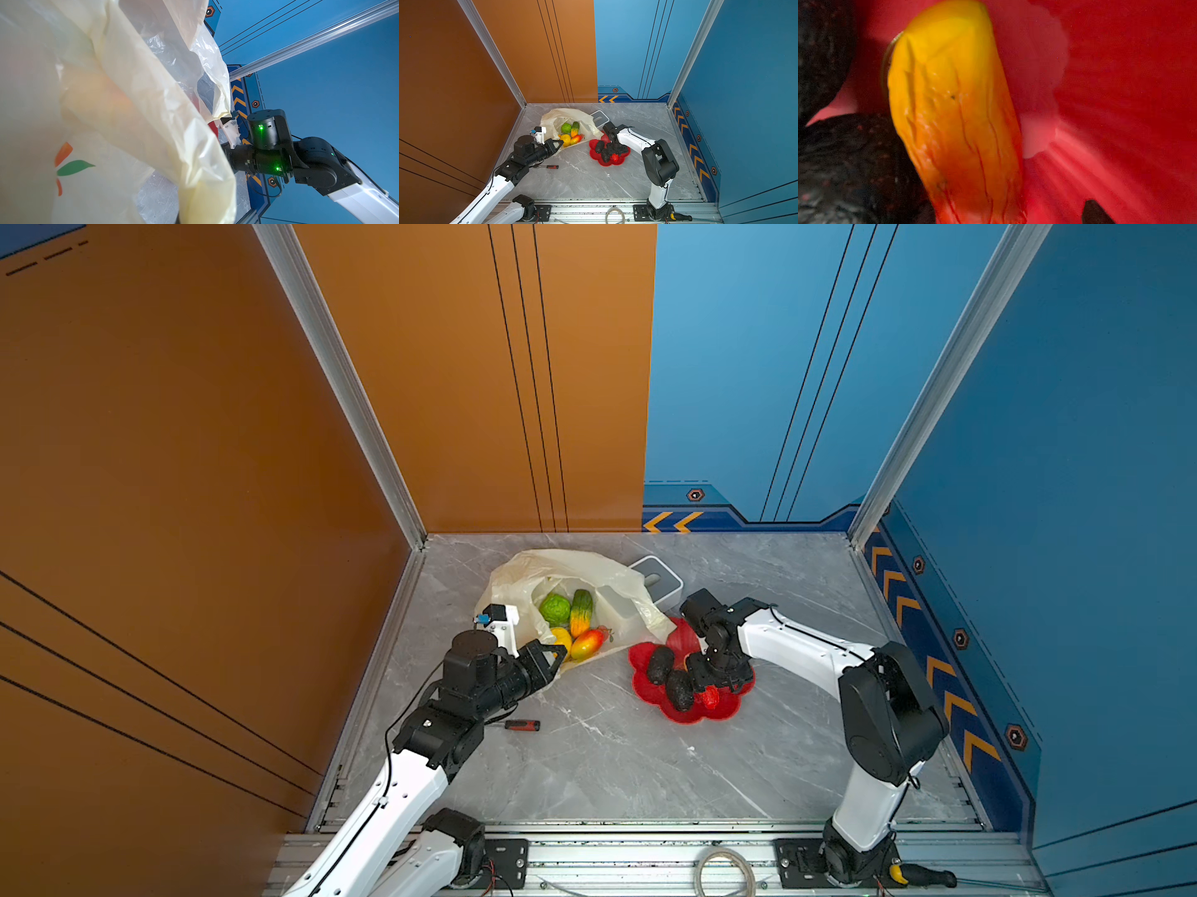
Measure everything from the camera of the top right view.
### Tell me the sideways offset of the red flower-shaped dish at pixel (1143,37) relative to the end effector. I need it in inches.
2.2 in to the right

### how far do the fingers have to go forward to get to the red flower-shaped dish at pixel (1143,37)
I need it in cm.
2.6 cm

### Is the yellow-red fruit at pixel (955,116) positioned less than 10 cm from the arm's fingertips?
Yes

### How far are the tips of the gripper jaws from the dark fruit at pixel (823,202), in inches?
2.6 in

